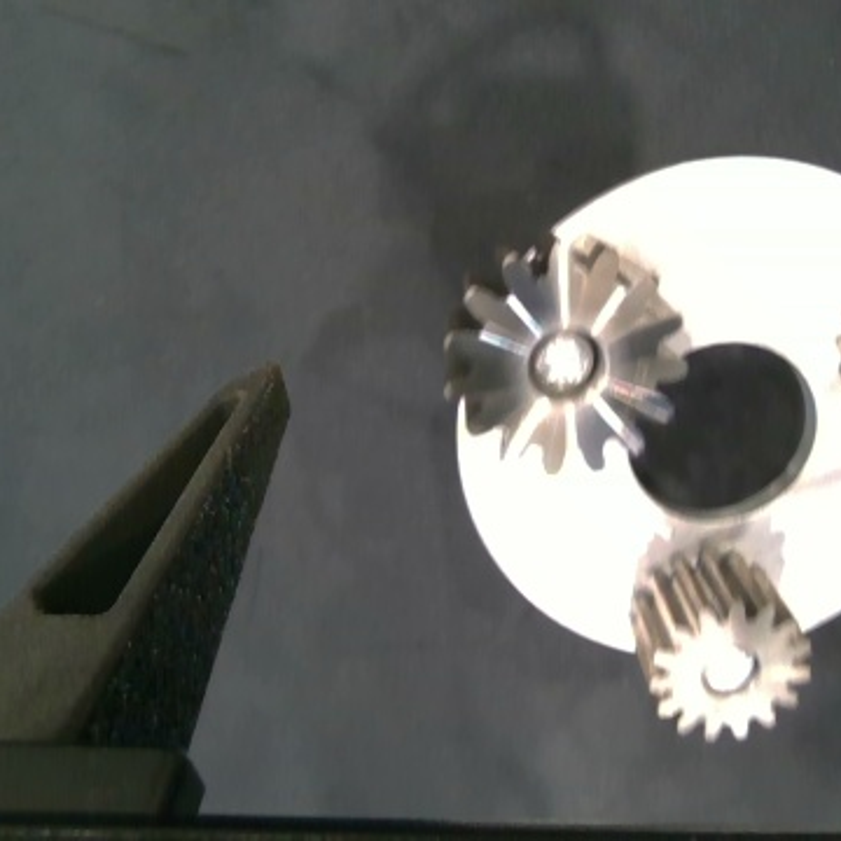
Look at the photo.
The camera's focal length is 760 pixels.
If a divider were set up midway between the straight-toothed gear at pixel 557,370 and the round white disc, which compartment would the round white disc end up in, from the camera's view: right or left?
right
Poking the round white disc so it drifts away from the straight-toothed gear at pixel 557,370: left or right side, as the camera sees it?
left
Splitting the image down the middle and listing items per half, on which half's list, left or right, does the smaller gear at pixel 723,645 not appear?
left
